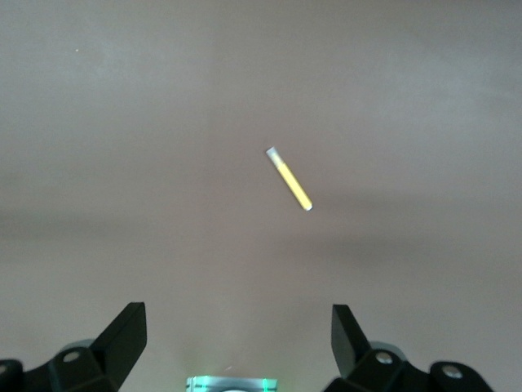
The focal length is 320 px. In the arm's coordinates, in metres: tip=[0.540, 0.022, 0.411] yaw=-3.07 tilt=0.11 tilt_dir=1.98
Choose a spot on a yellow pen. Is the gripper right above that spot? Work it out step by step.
Yellow pen: pixel (281, 167)
Spot straight below the gripper: (245, 179)
Error right in the image ≈ 0.065 m
Error up in the image ≈ 0.021 m
Image right, in the arm's axes = (cos(yaw), sin(yaw)) = (cos(-3.07), sin(-3.07)) = (-0.997, -0.072)
Image up, in the arm's axes = (-sin(yaw), cos(yaw)) = (0.072, -0.997)
Move = error right × image right + error up × image up = 0.065 × (-0.997, -0.072) + 0.021 × (0.072, -0.997) = (-0.063, -0.026) m
Target = tip + move = (0.540, 0.022) + (-0.063, -0.026) = (0.477, -0.004) m
Length of the move = √((-0.063)² + (-0.026)²) = 0.068 m
Lined up (within 0.02 m)? 0.068 ≥ 0.02, so no
